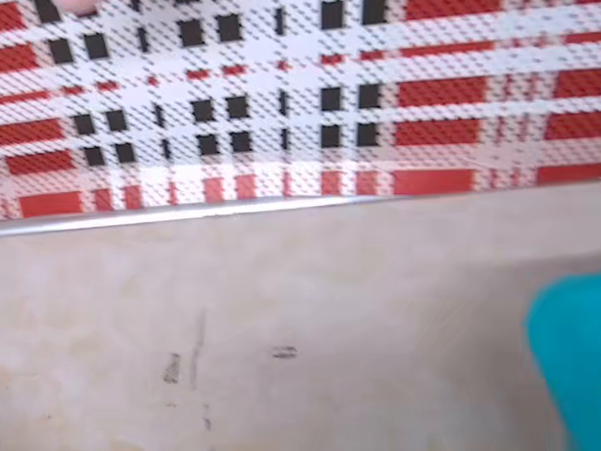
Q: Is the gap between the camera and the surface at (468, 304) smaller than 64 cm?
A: yes
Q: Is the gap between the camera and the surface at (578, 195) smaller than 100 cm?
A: yes
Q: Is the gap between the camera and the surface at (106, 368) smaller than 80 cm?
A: yes
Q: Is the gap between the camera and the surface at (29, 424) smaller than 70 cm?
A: yes
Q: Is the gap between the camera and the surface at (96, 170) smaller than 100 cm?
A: yes
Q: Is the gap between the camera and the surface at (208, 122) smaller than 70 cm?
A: yes
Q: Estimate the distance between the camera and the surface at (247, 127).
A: Maybe 50.0 cm.
